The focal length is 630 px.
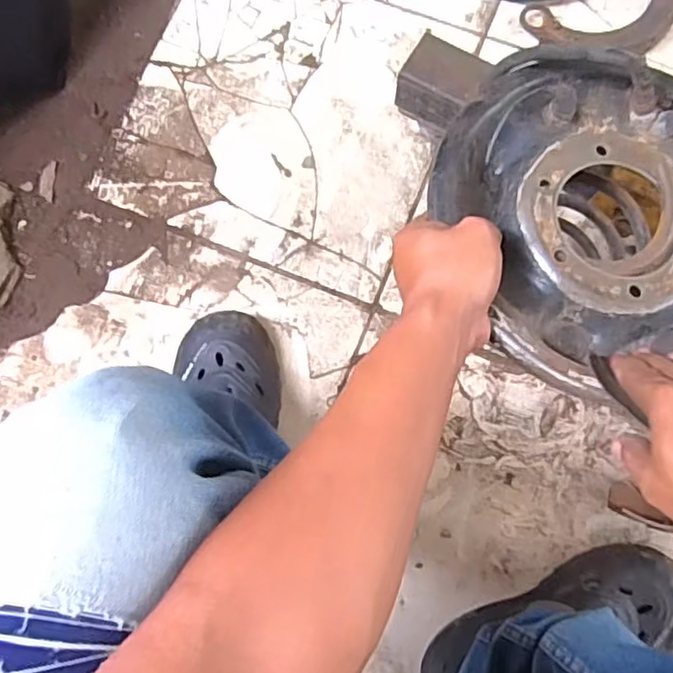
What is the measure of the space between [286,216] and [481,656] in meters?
0.510

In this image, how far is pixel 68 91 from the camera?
810 millimetres

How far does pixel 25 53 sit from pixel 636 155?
71.1 cm

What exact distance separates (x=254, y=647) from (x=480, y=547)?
500 millimetres

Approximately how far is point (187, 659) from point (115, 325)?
57.7 cm

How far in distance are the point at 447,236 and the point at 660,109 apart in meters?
0.219

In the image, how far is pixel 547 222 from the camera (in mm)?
447

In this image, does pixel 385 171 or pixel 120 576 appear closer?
pixel 120 576

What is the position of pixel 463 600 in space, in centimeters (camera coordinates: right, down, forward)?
(13.5, 27.6, 69.1)

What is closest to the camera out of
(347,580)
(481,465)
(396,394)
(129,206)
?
(347,580)

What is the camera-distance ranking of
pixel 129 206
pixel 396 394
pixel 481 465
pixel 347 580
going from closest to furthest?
1. pixel 347 580
2. pixel 396 394
3. pixel 481 465
4. pixel 129 206

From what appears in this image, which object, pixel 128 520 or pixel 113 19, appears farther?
pixel 113 19

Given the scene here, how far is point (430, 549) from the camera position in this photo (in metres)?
0.703

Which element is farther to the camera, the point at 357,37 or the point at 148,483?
the point at 357,37

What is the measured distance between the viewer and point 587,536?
27.52 inches

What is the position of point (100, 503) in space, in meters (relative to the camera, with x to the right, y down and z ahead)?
(-0.091, 0.064, 0.253)

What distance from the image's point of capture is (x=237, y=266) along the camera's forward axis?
30.31 inches

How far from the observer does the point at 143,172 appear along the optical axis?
794 millimetres

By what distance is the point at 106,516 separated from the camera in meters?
0.253

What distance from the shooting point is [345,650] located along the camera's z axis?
0.893 feet

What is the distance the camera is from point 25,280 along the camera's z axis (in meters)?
0.770

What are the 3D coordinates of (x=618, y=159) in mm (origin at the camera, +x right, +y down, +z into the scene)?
(214, -135, 465)

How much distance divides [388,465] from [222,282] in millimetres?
503
